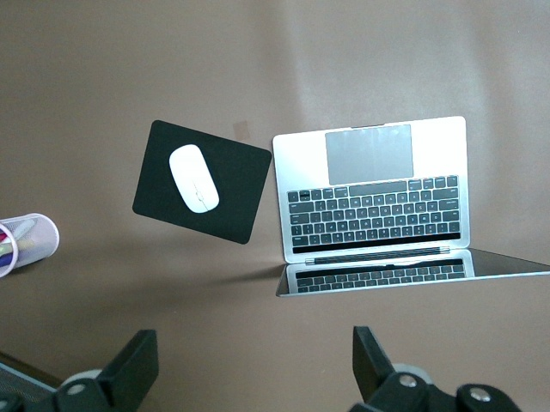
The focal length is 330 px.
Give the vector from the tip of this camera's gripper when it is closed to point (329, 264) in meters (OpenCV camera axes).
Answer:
(0.093, 0.026, 0.369)

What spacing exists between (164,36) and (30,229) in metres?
0.375

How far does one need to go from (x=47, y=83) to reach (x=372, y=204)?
0.569 meters

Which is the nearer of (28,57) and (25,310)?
(28,57)

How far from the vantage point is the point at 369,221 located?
0.538 m

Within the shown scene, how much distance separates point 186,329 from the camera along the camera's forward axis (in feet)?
1.902

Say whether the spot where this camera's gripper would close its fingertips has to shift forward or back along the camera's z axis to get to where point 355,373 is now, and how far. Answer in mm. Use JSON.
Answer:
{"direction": "back", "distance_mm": 20}

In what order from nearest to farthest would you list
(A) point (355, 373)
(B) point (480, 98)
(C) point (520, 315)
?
(A) point (355, 373), (B) point (480, 98), (C) point (520, 315)

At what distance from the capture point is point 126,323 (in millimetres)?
584

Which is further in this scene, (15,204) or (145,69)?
(15,204)

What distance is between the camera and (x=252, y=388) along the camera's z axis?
58.6cm

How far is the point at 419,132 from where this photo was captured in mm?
520

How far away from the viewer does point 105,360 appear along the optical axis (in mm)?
594

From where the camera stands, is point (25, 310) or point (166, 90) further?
point (25, 310)

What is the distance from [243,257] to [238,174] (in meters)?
0.138

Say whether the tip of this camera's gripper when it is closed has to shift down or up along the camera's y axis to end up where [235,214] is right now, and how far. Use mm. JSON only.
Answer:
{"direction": "up", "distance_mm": 55}

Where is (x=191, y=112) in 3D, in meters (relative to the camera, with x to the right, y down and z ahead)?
(-0.140, -0.159, 0.539)

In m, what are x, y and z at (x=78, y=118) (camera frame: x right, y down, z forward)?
(-0.331, -0.151, 0.549)

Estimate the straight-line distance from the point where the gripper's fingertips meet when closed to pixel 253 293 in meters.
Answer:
0.412

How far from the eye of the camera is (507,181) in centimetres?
52.4

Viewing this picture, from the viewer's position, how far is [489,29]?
50.1cm

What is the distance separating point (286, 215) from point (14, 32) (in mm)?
534

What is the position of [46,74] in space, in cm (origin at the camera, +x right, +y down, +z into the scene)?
(-38.1, -22.4, 54.4)

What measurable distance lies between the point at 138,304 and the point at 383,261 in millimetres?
422

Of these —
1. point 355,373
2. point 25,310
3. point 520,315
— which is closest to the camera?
point 355,373

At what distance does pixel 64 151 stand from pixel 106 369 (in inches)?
21.85

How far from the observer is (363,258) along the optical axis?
54.1 cm
